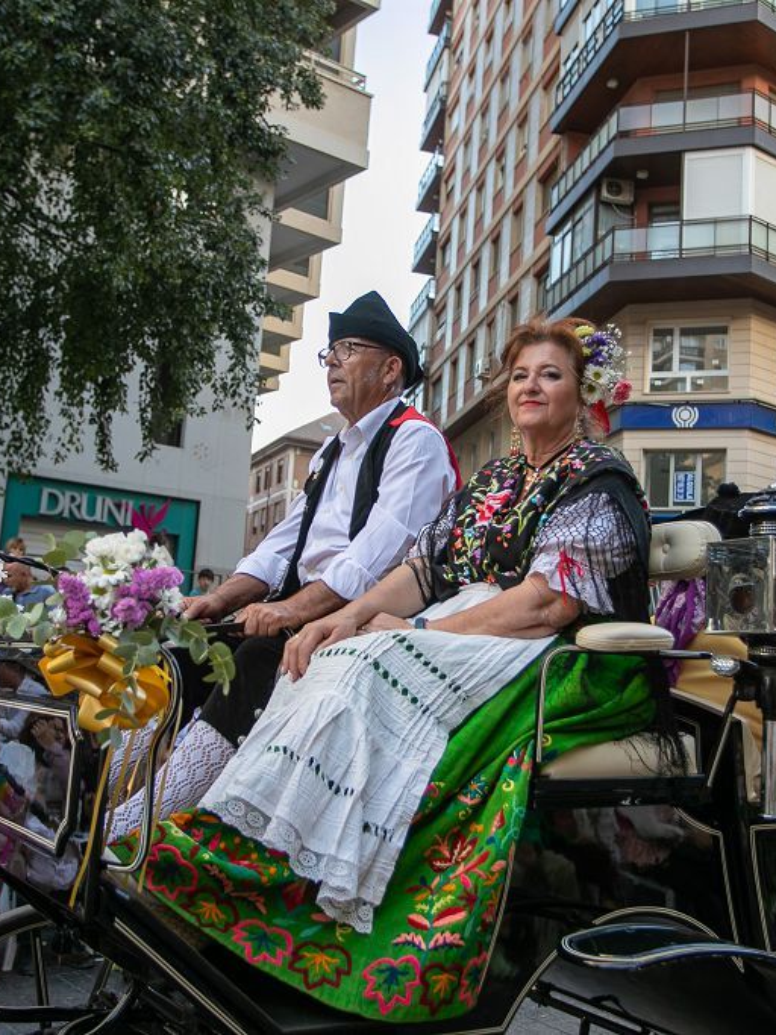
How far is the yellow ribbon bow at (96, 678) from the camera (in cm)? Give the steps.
Edges: (42, 648), (164, 711)
Physical span ≈ 25.3 cm
Apparent span = √((164 − 42)² + (711 − 648)²) = 137 px
Focal length ≈ 1100 px
Depth = focal length × physical span / apparent span = 1100 × 25.3 / 137 = 203.1 cm
